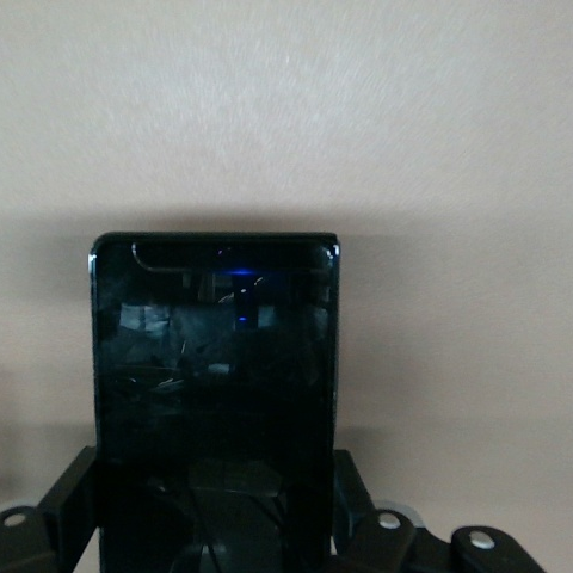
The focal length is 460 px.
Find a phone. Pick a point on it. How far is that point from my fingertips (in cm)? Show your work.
Where the fingertips would meet: pixel (215, 466), depth: about 16.4 cm
Phone: pixel (215, 322), depth: about 13.1 cm
Ahead = object depth - fingertip depth = 13.1 - 16.4 = -3.3 cm
Right of the fingertips: about 0.2 cm
Down from the fingertips: about -5.3 cm
Straight-line distance = sqrt(ahead^2 + right^2 + down^2) = sqrt((-3.3)^2 + 0.2^2 + (-5.3)^2) = 6.2 cm
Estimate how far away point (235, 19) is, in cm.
13.6
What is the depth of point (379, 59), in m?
0.14
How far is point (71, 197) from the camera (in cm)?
15.1
